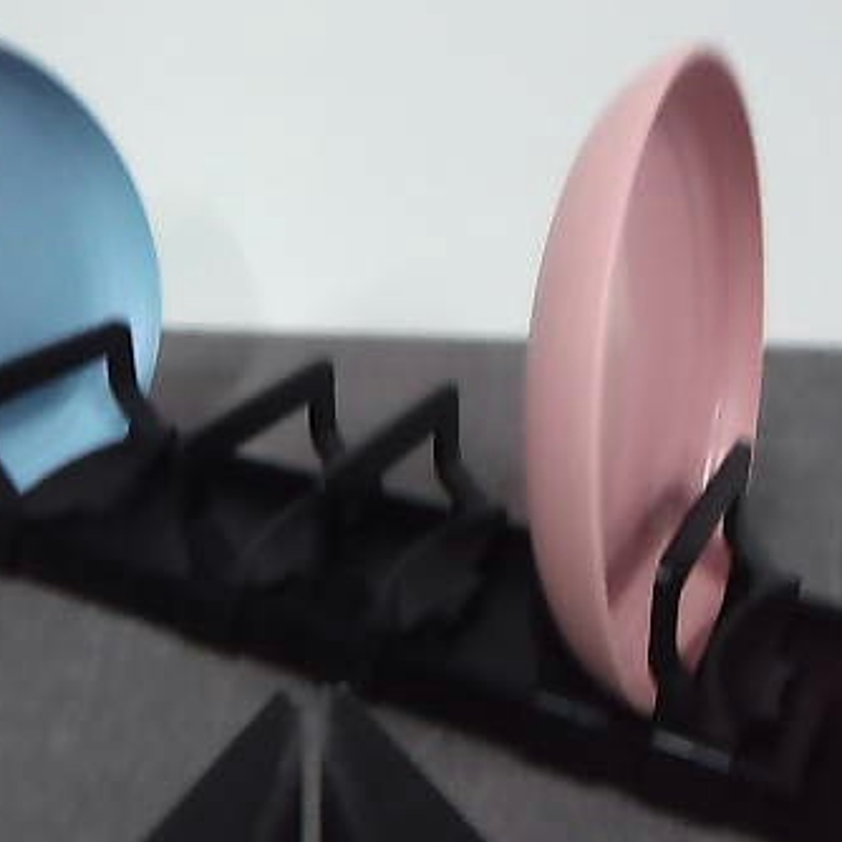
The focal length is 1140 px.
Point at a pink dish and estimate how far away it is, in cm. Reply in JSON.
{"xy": [646, 318], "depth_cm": 38.7}
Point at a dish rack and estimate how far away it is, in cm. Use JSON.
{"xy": [339, 578], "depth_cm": 38.2}
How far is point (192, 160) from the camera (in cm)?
70.8
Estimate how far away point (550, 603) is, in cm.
31.2
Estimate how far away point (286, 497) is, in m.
0.51
